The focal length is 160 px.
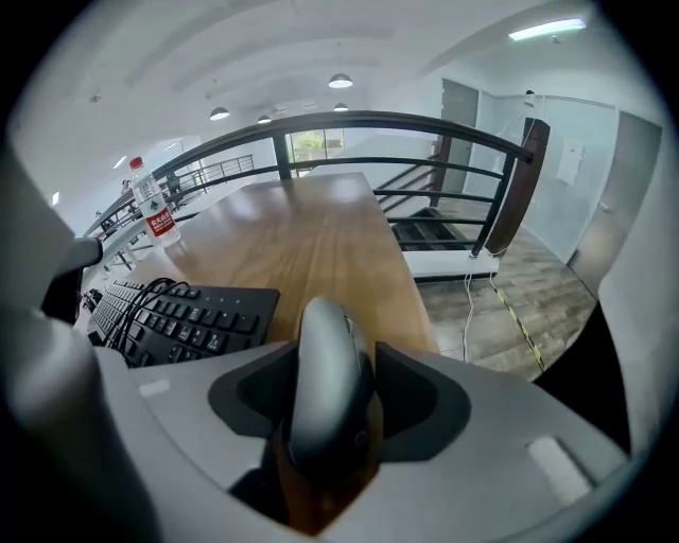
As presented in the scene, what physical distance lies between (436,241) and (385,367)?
122.3 cm

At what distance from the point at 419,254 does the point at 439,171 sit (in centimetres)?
161.9

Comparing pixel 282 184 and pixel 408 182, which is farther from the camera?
pixel 408 182

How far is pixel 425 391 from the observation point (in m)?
0.051

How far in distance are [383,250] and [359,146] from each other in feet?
7.279

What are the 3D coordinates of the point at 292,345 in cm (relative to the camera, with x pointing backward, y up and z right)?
(-8.6, -4.6, -2.8)

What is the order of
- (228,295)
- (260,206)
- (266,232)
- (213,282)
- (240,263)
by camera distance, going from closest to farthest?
1. (228,295)
2. (213,282)
3. (240,263)
4. (266,232)
5. (260,206)

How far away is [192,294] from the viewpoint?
12.8 centimetres

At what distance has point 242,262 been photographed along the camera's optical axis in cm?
21.5

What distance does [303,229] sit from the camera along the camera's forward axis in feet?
0.905

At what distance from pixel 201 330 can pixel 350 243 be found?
0.203 meters

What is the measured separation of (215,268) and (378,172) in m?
2.318

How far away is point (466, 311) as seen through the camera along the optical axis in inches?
35.42

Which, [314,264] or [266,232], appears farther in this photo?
[266,232]

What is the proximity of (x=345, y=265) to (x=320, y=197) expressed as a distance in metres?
0.289

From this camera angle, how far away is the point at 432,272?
1.095m

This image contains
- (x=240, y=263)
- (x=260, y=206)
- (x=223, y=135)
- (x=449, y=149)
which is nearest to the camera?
(x=240, y=263)

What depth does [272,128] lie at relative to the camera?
588mm

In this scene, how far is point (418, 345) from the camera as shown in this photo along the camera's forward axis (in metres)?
0.115

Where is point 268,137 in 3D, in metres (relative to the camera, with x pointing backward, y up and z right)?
(-0.629, 0.644, -0.352)

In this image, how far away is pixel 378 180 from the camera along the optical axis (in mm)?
2058

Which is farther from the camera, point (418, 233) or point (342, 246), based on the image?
point (418, 233)

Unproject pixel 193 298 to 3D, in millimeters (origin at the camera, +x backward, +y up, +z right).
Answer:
(-126, -31, -145)
